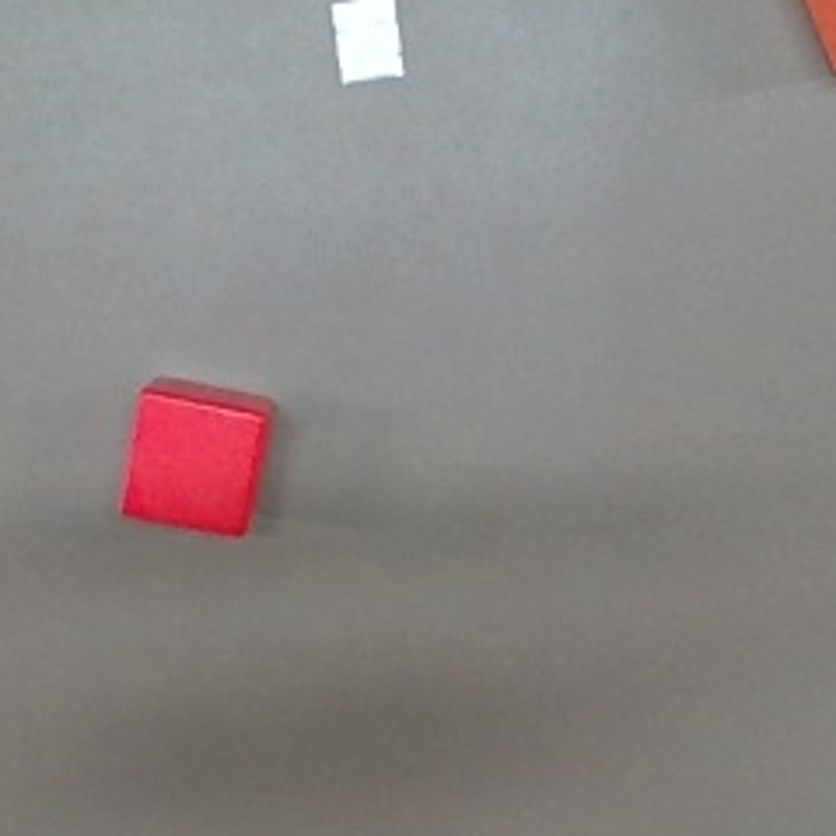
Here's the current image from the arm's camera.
Planning a pinch grasp: is the red block near [197, 435] narrower than the 9 cm finger gap? yes
I want to know how far the red block near [197, 435] is from the camera. A rough figure will do. Approximately 50 cm.
